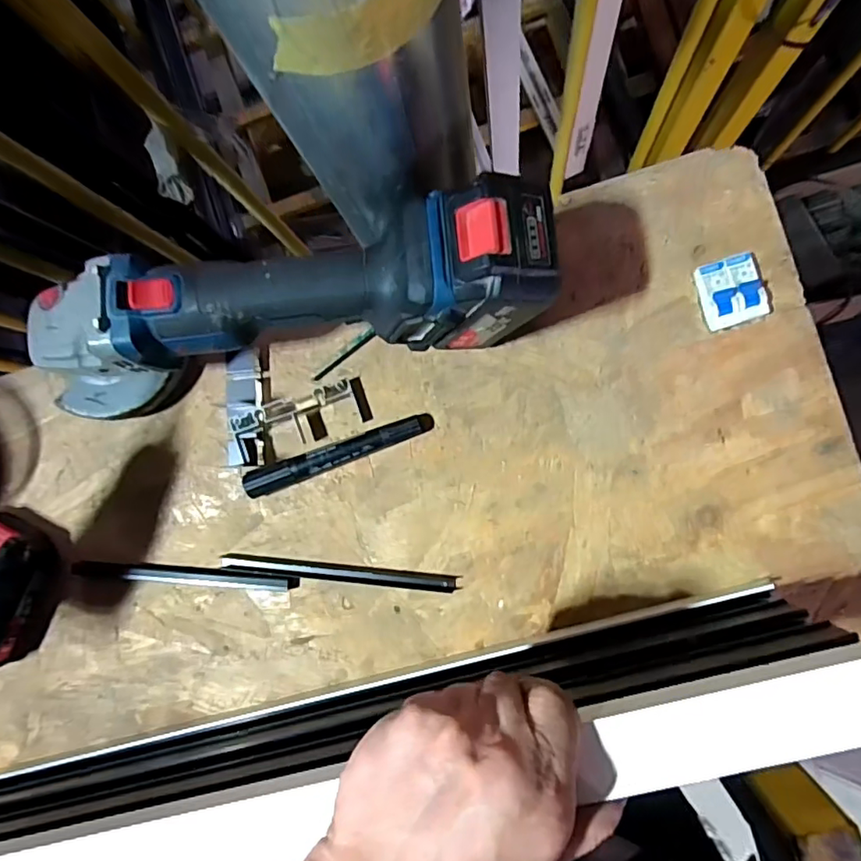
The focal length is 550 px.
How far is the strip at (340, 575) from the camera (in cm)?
41.6
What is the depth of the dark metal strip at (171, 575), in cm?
42.9
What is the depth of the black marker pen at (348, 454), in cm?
41.1
